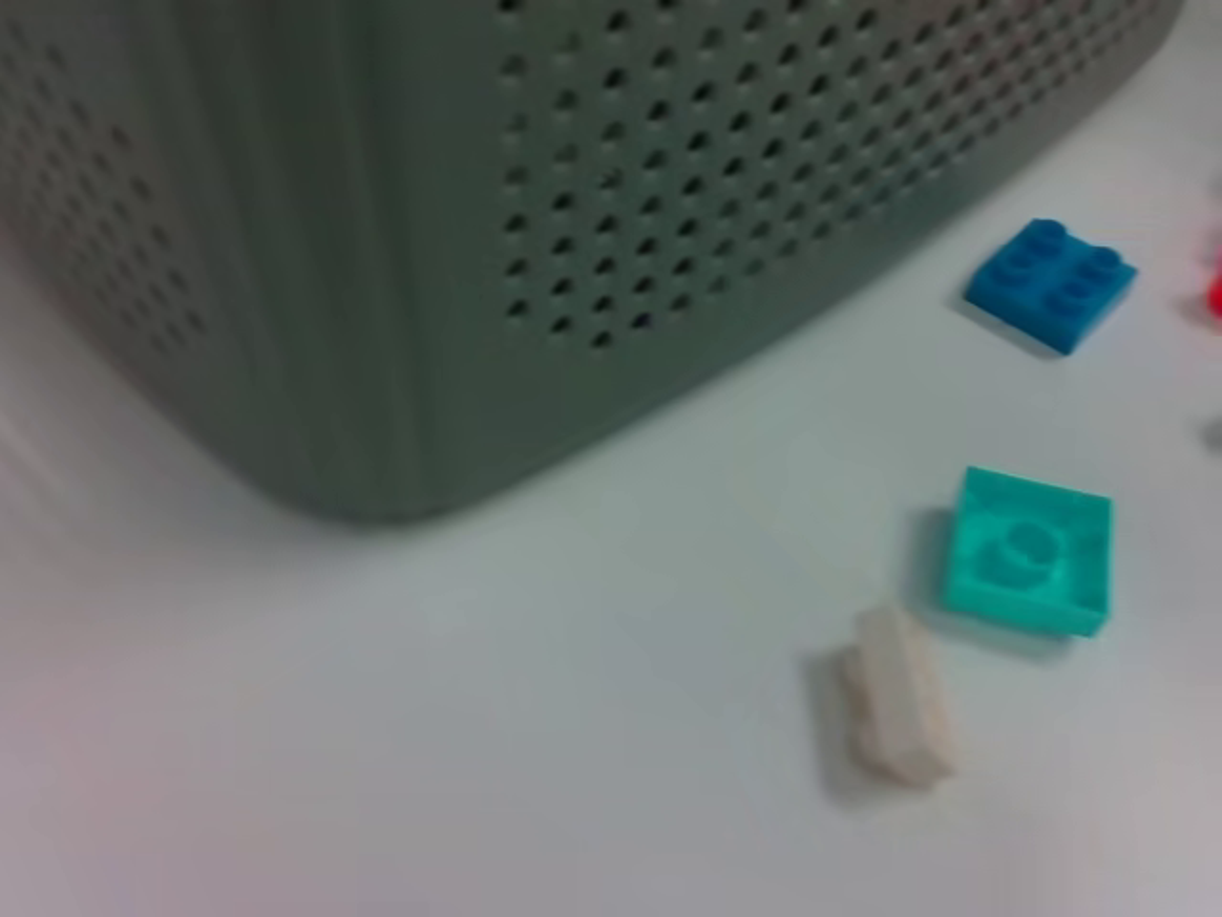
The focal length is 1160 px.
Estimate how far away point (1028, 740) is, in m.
0.233
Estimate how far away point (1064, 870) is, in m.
0.217
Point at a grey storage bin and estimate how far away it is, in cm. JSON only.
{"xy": [401, 243], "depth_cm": 18.8}
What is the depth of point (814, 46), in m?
0.221
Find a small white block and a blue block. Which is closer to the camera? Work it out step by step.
Small white block: at (902, 730), depth ≈ 21.9 cm
Blue block: at (1051, 285), depth ≈ 30.4 cm
Depths: 21.9 < 30.4
Closer: small white block
